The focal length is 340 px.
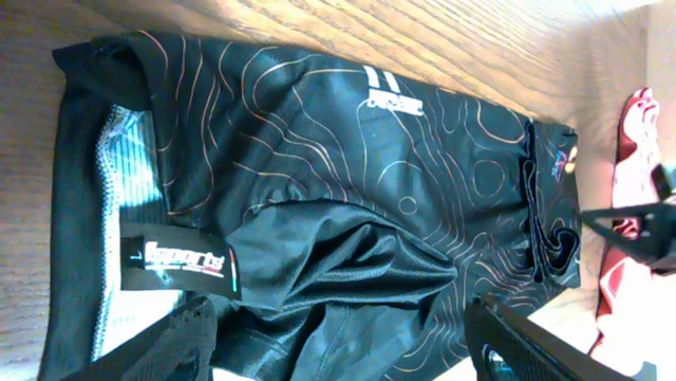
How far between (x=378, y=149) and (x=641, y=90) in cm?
84.7

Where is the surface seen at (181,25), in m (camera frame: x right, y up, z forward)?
(-0.076, 0.079, 0.162)

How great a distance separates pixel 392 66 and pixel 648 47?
0.889 metres

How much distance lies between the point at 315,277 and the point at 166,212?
8.2 centimetres

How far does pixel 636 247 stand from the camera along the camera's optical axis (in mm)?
373

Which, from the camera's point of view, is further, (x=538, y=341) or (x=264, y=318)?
(x=264, y=318)

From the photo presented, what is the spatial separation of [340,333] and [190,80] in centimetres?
15.2

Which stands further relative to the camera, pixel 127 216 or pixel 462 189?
pixel 462 189

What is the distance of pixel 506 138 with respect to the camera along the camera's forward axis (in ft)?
1.150

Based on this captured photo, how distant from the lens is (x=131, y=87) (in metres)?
0.132

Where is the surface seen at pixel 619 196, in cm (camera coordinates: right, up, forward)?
(52.2, -0.9, 63.6)

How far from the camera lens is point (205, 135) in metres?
0.144

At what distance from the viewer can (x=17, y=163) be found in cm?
12.8

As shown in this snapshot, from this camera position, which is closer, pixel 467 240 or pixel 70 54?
pixel 70 54

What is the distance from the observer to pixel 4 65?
0.411 feet

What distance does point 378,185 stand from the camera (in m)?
0.217

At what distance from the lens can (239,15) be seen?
0.180 metres
